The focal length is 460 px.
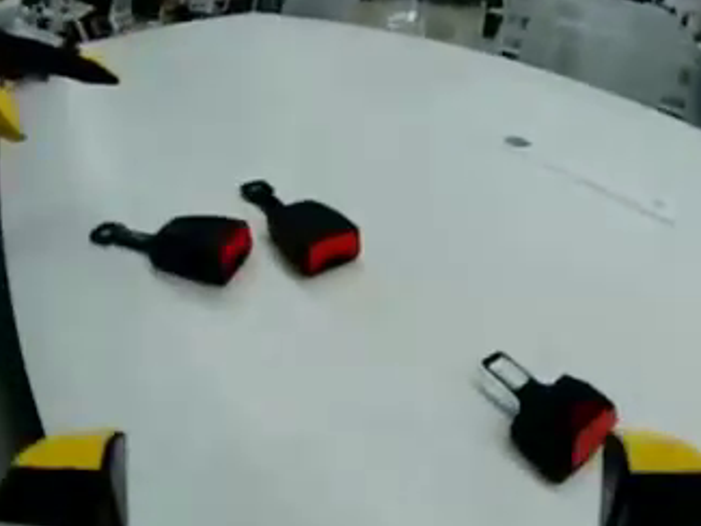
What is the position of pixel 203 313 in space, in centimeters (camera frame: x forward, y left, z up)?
(29.7, 9.9, -3.5)

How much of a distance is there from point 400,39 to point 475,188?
936 mm

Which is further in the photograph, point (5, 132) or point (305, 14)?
point (305, 14)

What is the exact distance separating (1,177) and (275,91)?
1.484 feet

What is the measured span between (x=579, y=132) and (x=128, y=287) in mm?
679

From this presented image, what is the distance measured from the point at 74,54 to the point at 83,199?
0.161 m

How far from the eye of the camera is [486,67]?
983mm

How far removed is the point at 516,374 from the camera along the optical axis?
0.829ft

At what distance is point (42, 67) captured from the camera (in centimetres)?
29.2

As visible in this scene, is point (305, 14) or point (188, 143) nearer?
point (188, 143)

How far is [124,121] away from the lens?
59.2cm

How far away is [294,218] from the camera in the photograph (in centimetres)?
34.5

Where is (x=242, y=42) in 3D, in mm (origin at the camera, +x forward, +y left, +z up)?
(1128, 298, 608)

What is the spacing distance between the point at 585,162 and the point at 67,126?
30.15 inches

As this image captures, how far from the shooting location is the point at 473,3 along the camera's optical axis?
16.608 feet

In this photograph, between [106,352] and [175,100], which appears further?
[175,100]

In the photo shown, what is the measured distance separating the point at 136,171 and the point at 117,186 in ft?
0.121

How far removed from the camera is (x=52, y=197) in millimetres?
412

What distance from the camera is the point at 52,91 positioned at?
764 millimetres

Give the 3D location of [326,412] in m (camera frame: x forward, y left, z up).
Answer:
(0.240, 0.013, -0.082)

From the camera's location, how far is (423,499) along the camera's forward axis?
0.655 feet

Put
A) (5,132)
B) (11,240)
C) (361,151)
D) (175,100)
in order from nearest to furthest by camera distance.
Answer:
(5,132) → (11,240) → (361,151) → (175,100)

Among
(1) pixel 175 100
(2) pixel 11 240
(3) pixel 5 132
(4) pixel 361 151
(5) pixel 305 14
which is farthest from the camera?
(5) pixel 305 14
